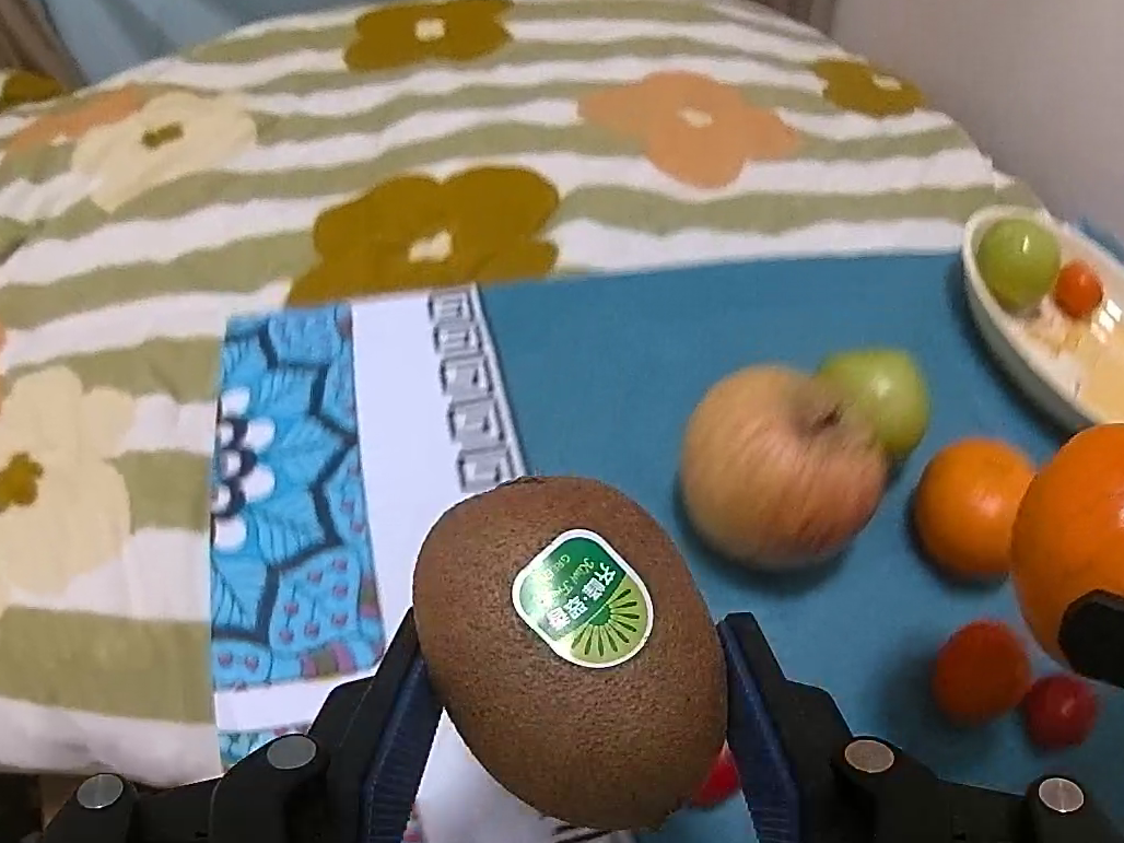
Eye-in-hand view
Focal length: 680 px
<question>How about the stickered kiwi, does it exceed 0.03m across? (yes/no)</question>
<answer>Yes</answer>
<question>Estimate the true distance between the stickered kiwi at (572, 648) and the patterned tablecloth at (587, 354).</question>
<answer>A string stretched from the stickered kiwi to the patterned tablecloth would measure 0.223m.</answer>
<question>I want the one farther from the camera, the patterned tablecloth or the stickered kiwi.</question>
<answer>Comparing the patterned tablecloth with the stickered kiwi, the object at greater depth is the patterned tablecloth.</answer>
